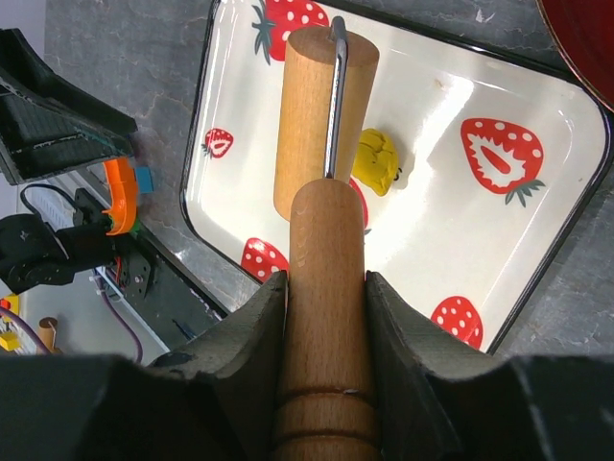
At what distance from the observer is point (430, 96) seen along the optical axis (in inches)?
11.54

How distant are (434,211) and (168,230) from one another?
1.151 feet

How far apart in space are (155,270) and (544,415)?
0.578 metres

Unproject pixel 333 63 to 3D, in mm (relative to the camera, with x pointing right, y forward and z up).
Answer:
(11, 163, 65)

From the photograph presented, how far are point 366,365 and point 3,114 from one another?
322mm

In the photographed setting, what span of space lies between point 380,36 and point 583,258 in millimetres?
211

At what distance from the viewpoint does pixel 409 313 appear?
100 mm

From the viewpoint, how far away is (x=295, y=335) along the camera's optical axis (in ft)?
0.373

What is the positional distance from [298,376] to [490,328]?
24.1cm

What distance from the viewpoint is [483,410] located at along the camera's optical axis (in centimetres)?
3.9

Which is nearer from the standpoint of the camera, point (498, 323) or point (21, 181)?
point (498, 323)

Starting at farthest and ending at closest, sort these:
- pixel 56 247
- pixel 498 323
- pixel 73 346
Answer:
pixel 73 346, pixel 56 247, pixel 498 323

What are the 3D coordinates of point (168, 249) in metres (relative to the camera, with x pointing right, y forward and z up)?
(-0.176, 0.541, -0.024)

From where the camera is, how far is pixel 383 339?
0.301ft

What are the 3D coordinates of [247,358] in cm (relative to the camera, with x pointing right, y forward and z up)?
(-1.0, 7.5, -2.3)

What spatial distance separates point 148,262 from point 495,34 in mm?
479

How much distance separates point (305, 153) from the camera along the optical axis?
18.8 cm

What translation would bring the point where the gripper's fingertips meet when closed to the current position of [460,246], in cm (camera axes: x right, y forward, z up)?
(10.7, 15.2, 0.6)

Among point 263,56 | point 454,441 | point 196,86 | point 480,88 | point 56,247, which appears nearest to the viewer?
point 454,441

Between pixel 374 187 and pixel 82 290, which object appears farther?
pixel 82 290

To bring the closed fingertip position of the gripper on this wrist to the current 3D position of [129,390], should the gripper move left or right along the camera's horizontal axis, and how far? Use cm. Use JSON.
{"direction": "left", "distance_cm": 2.3}

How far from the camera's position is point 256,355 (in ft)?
0.250

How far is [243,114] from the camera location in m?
0.410

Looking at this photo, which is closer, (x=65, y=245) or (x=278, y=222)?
(x=278, y=222)

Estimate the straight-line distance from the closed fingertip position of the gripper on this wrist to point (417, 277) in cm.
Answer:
19.7

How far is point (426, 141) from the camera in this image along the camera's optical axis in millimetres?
302

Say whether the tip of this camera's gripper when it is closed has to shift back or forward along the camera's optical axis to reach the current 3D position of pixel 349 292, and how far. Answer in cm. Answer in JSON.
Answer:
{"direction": "back", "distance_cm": 2.5}
